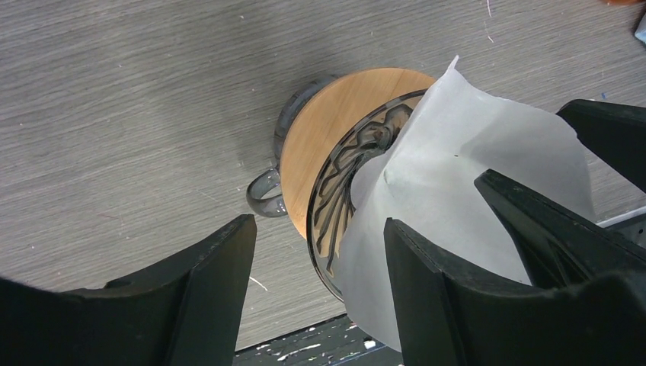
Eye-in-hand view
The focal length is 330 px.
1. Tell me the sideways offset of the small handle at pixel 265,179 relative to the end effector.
Around 1.7 in left.
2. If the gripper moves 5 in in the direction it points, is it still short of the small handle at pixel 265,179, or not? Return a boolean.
False
